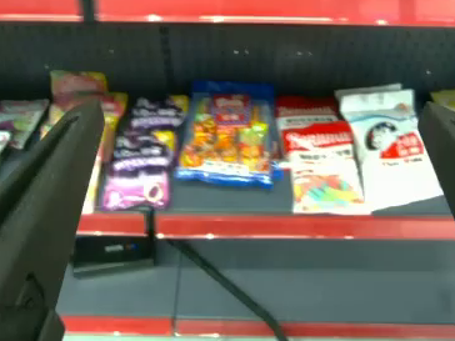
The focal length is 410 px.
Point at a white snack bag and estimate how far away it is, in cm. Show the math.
Pixel: (399, 176)
Endpoints: (375, 92), (406, 204)
Apparent span = √((406 − 375)² + (204 − 92)²) = 116 px
Actual span ≈ 21.0 cm
Distance = focal length × actual span / apparent span = 410 × 21.0 / 116 = 74.2 cm
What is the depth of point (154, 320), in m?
0.914
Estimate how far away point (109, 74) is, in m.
0.820
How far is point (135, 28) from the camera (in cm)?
74.8
